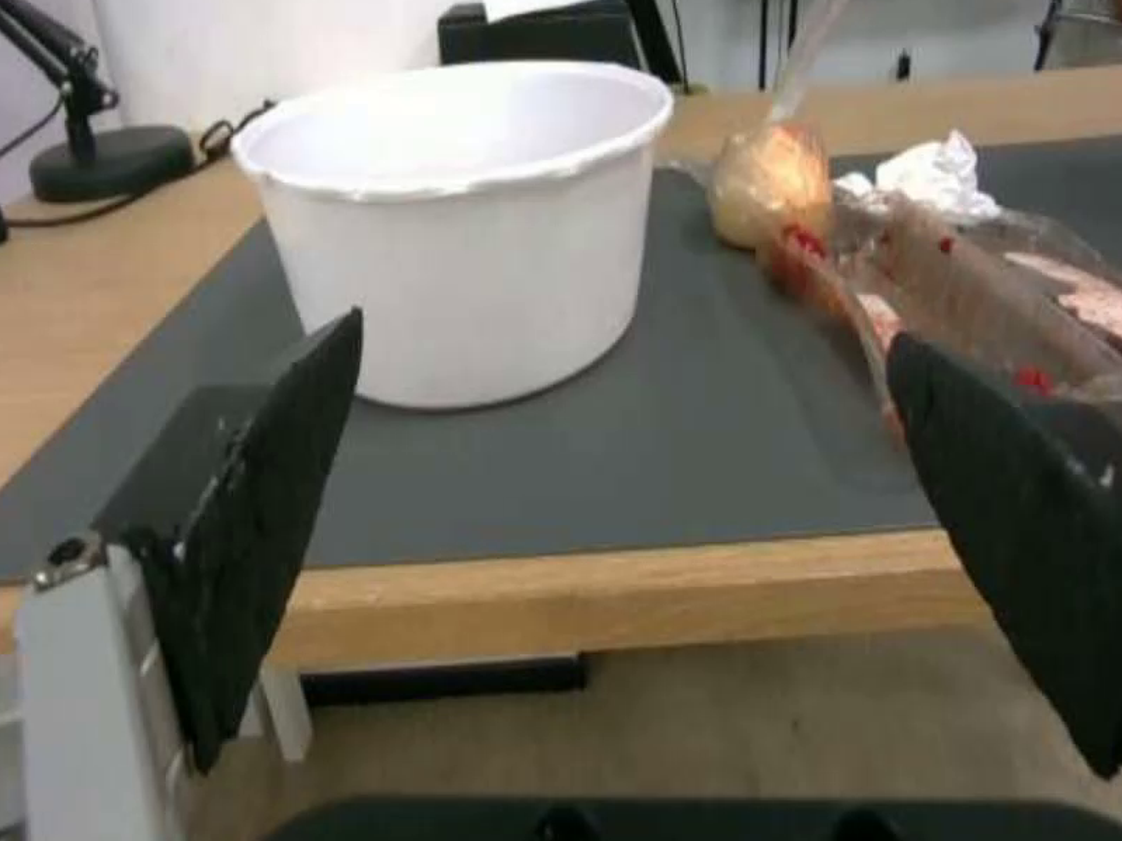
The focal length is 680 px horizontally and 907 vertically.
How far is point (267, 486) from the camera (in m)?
0.09
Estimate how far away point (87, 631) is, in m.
0.07
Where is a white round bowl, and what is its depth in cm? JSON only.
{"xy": [465, 201], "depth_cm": 28.2}
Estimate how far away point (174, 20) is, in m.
0.89
